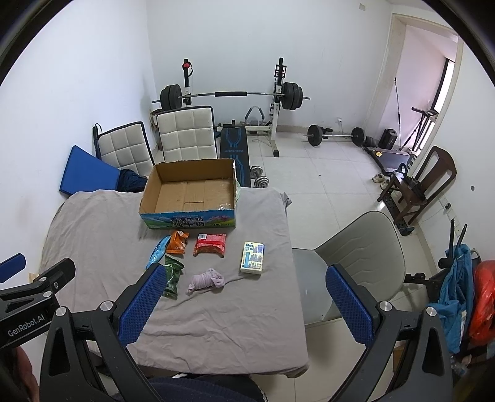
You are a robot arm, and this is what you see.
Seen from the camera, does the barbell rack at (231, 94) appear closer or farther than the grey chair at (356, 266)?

Farther.

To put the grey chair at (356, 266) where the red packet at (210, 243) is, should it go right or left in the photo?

Left.

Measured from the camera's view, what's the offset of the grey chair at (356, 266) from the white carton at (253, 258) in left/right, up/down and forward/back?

Right by 44.8 centimeters / down by 9.0 centimeters / forward by 11.5 centimeters.

